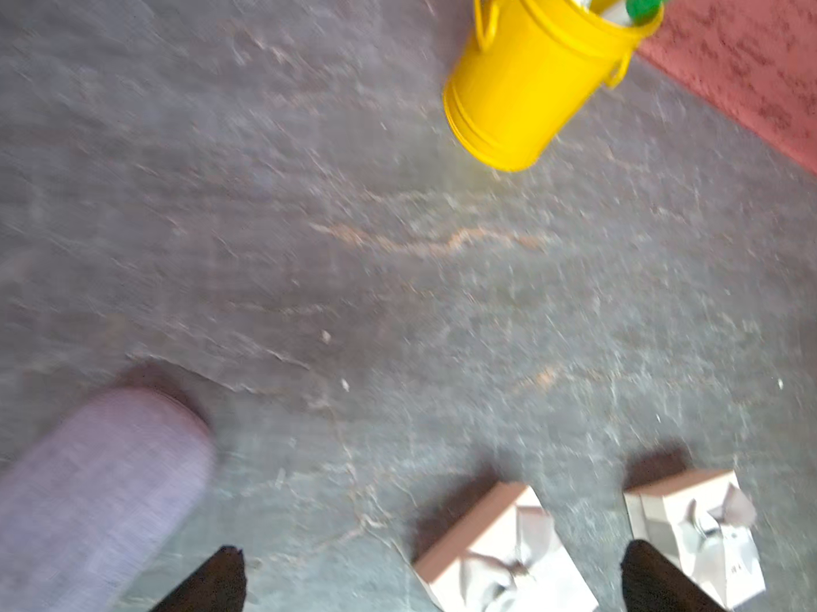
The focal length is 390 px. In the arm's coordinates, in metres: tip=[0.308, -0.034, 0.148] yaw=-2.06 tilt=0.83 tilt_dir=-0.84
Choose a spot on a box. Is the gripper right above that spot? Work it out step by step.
Box: pixel (501, 579)
Where the gripper would land: (348, 510)
Gap right in the image ≈ 0.072 m
Gap up in the image ≈ -0.029 m
Image right, in the arm's axes = (cos(yaw), sin(yaw)) = (cos(-2.06), sin(-2.06)) = (-0.470, -0.883)
Image up, in the arm's axes = (-sin(yaw), cos(yaw)) = (0.883, -0.470)
Move = gap right * image right + gap up * image up = 0.072 * (-0.470, -0.883) + (-0.029) * (0.883, -0.470) = (-0.059, -0.050) m
Goal = tip + move = (0.308, -0.034) + (-0.059, -0.050) = (0.249, -0.084) m
Length of the move = sqrt((-0.059)^2 + (-0.050)^2) = 0.077 m
Lined up (within 0.02 m)? 0.077 >= 0.02, so no
